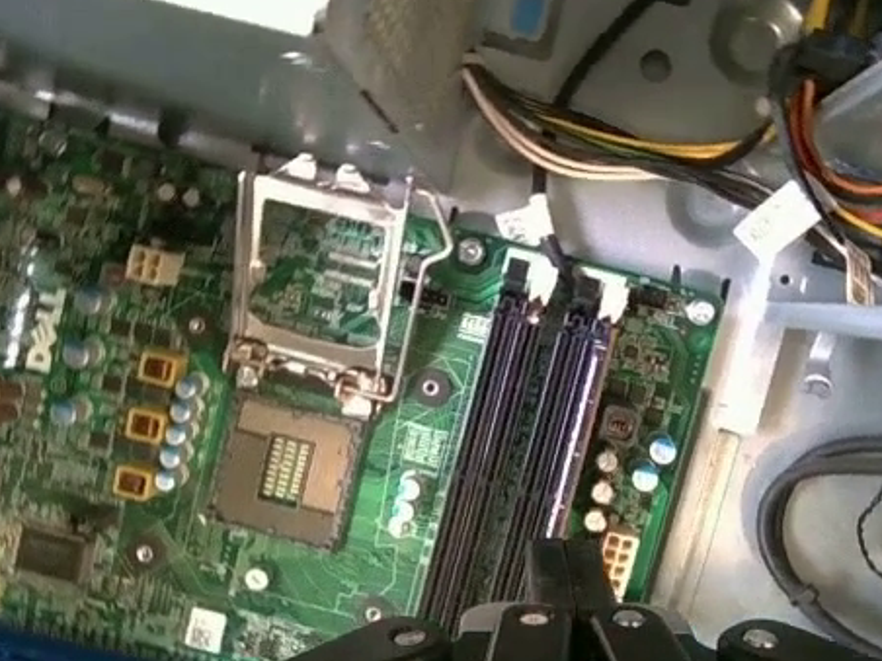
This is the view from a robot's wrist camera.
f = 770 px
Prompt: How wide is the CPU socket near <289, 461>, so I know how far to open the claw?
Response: roughly 1.6 in

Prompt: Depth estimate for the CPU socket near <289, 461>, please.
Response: roughly 9.4 in

